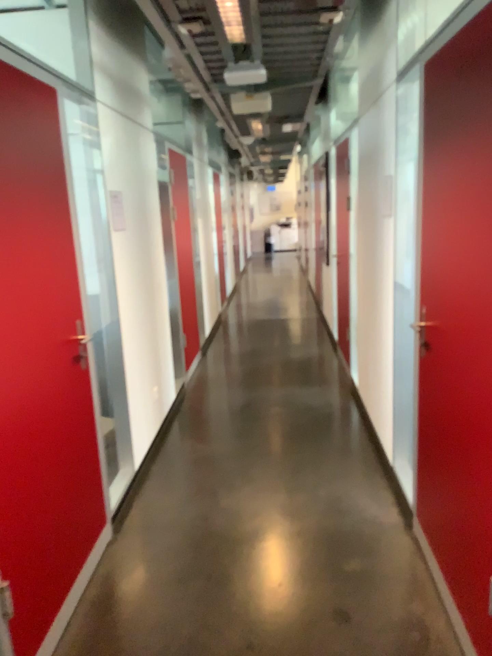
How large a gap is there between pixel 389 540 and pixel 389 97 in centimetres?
225

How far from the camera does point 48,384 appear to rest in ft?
6.82

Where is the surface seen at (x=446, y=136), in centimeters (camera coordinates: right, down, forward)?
(68, -62, 182)

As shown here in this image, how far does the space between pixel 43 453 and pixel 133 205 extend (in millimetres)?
1879

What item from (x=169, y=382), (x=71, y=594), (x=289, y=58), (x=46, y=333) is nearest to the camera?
(x=46, y=333)

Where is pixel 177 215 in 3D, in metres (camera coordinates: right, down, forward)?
(-0.62, -0.95, 4.89)

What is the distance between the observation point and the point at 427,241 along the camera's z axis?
201 centimetres

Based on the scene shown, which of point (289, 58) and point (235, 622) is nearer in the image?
point (235, 622)

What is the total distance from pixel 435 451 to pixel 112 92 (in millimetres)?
2555

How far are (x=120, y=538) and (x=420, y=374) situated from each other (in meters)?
1.66

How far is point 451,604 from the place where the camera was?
1.99m

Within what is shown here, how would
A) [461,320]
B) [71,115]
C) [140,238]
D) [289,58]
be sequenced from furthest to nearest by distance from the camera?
[140,238] → [289,58] → [71,115] → [461,320]

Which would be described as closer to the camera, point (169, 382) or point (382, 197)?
point (382, 197)

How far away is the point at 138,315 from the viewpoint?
11.5ft

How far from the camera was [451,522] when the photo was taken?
198 cm

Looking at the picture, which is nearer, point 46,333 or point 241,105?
point 46,333

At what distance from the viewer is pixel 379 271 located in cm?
334

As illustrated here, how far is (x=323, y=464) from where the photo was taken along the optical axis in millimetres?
3340

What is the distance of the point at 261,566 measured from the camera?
7.95 feet

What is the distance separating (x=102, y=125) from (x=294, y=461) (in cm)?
227

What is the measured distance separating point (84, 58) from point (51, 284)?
127 centimetres

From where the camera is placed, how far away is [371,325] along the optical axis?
12.2 feet

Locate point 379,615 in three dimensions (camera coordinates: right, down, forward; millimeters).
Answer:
(523, 1145, 2104)
